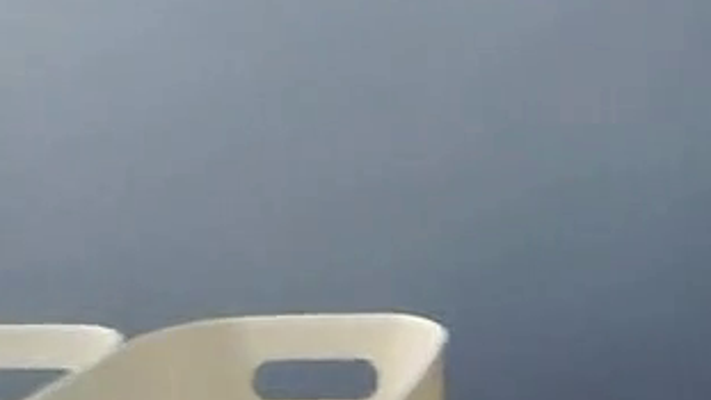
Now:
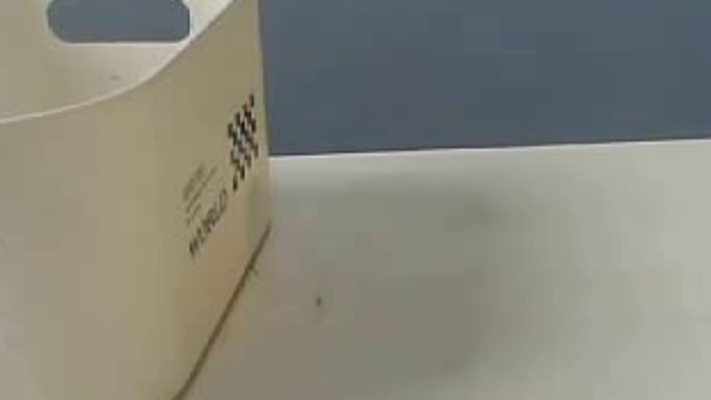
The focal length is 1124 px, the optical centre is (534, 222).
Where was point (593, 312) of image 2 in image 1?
out of view
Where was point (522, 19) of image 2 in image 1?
[686, 362]
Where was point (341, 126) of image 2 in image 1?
out of view
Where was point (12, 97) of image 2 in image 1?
out of view
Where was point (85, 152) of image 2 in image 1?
out of view
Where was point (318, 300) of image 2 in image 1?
out of view
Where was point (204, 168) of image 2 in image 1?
out of view
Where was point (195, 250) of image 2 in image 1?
out of view
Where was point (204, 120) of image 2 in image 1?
out of view
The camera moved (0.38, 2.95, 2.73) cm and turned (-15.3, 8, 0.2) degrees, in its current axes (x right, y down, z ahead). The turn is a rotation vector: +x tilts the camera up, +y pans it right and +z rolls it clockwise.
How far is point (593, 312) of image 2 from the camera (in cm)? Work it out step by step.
In image 1: out of view, so can't triangulate
Estimated depth ≈ 54.3 cm
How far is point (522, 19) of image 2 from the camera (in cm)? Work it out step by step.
In image 1: (686, 362)
Lens distortion: small
With the camera's turn undone = (686, 362) rotated by (15.3, -8, -0.2) degrees = (527, 59)
Disparity in y = 59 - 19 = 40 px
Pixels from centre = 59 - 222 = -163 px
Depth = (focal length × move down - pixels from centre × move ahead) / disparity = (1124 × 2.95 - (-163) × 2.73) / 40 = (3315.8 - (-444.99)) / 40 = 3760.79 / 40 = 94.0 cm
